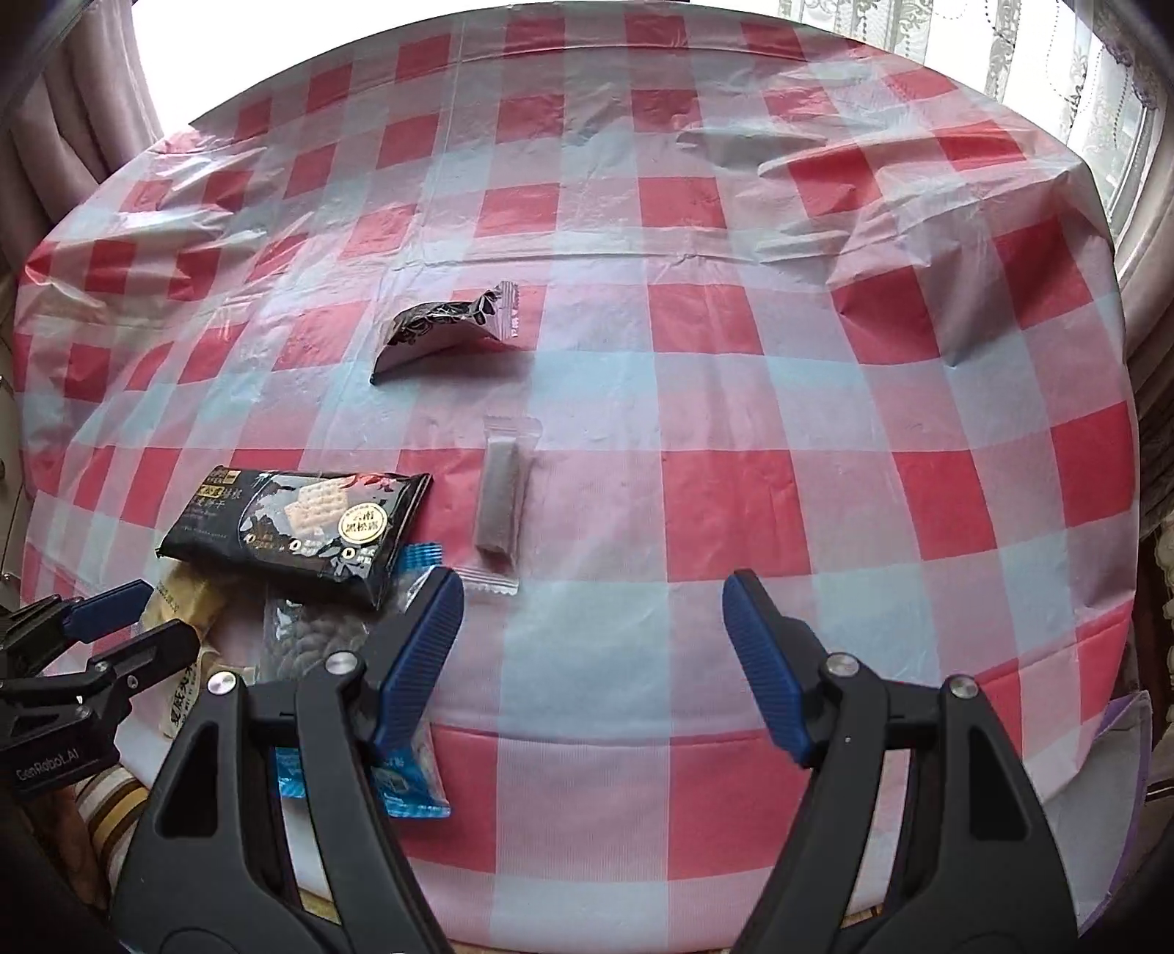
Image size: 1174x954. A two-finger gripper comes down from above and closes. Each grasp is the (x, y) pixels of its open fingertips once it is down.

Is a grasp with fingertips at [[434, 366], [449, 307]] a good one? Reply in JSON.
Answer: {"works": true}

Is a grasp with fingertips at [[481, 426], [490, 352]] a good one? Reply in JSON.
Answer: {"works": false, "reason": "finger_hits_object"}

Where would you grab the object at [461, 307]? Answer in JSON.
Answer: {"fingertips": [[441, 384], [456, 295]]}

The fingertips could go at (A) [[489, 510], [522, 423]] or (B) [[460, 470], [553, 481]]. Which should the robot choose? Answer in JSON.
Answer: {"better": "B", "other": "finger_hits_object"}

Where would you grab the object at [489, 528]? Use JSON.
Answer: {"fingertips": [[457, 498], [550, 499]]}

